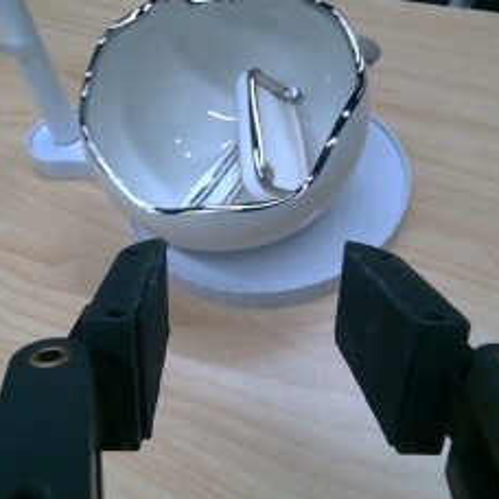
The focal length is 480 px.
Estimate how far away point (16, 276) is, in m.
0.28
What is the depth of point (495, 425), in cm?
6.1
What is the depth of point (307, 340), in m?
0.23
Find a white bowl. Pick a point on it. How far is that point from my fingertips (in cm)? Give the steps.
Where the fingertips would meet: at (253, 290), depth ≈ 11.2 cm
White bowl: at (180, 49), depth ≈ 25.1 cm
Ahead = object depth - fingertip depth = 25.1 - 11.2 = 13.9 cm
Right of the fingertips ≈ -2.7 cm
Down from the fingertips ≈ -11.9 cm
Total distance = sqrt(ahead^2 + right^2 + down^2) = sqrt(13.9^2 + (-2.7)^2 + (-11.9)^2) = 18.5 cm
